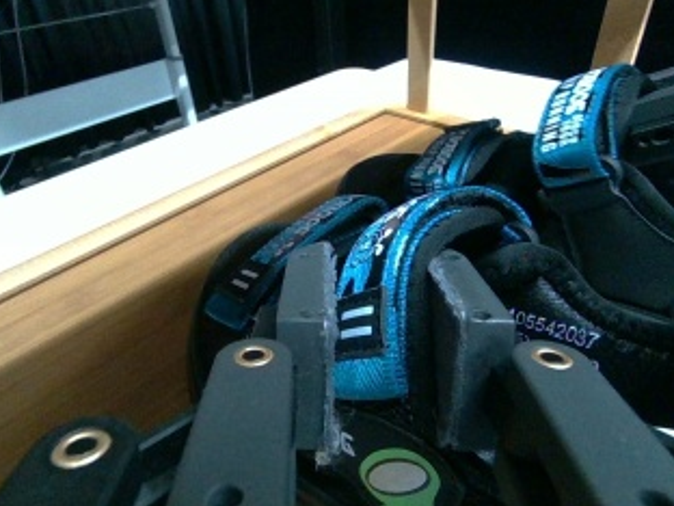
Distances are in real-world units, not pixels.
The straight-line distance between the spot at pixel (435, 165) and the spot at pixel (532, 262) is 8 centimeters.
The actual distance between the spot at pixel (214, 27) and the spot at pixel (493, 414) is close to 235 centimeters.
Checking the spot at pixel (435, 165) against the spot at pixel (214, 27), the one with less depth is the spot at pixel (435, 165).
